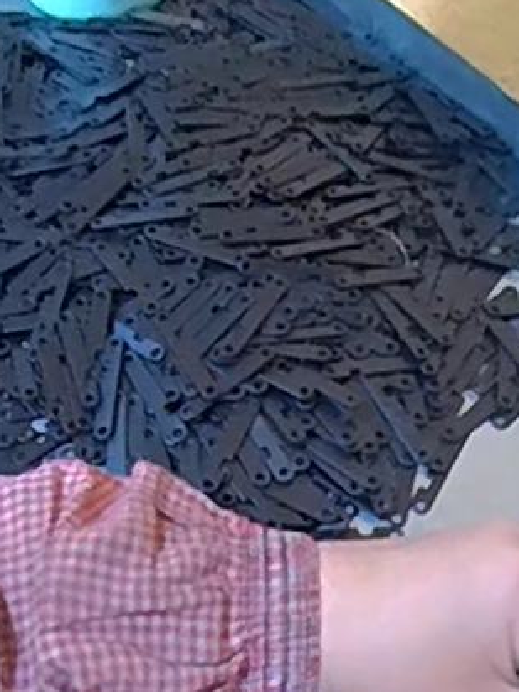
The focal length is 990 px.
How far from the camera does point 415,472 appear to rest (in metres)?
0.43

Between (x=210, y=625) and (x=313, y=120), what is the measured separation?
1.066ft

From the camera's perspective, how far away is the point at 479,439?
45.4cm

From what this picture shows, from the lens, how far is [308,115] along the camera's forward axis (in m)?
0.55

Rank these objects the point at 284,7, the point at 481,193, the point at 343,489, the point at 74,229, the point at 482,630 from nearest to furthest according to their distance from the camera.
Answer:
the point at 482,630 → the point at 343,489 → the point at 74,229 → the point at 481,193 → the point at 284,7

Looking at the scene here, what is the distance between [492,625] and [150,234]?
0.26 meters

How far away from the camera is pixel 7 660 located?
292mm

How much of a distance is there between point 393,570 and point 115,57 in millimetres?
371

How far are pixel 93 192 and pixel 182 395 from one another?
128mm

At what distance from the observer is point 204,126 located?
53.6 cm

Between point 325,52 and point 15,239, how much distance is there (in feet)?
0.71

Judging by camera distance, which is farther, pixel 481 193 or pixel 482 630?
pixel 481 193

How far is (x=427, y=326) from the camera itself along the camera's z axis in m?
0.48

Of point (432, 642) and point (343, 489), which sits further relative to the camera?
point (343, 489)

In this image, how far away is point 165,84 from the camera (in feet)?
1.84

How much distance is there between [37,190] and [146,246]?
0.224 ft

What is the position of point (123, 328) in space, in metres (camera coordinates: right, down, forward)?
(-0.062, -0.008, 0.450)

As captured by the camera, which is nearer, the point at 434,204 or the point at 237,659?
the point at 237,659

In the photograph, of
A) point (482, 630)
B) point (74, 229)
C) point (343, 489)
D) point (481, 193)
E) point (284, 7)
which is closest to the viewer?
point (482, 630)

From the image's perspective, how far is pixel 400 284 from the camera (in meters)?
0.49

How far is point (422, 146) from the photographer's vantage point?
0.56 m

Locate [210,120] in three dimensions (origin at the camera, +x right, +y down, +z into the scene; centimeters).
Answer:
(-2.7, -11.8, 54.1)

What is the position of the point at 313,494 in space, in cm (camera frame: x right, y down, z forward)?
(2.3, 6.3, 41.7)
